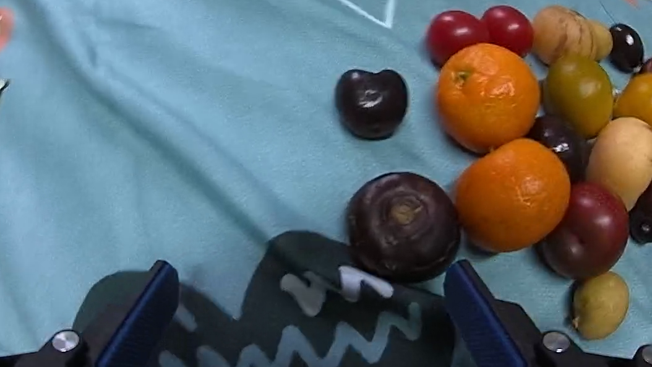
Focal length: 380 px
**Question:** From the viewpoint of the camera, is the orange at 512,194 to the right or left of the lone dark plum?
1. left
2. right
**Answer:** 2

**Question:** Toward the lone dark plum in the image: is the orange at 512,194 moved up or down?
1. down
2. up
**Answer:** 2

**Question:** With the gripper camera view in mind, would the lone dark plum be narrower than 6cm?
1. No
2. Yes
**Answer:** 2

